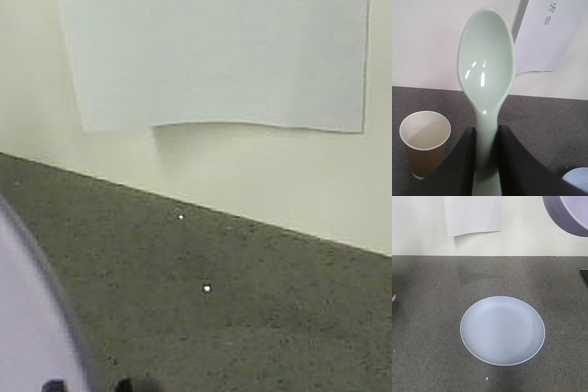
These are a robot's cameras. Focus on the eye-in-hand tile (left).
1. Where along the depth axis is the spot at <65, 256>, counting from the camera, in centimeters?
71.0
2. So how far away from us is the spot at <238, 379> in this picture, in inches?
23.1
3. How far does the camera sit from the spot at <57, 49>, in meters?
0.712
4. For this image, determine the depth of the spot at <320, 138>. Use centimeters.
62.6
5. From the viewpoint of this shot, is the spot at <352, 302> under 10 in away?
no
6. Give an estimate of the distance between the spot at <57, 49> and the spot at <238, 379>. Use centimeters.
32.3
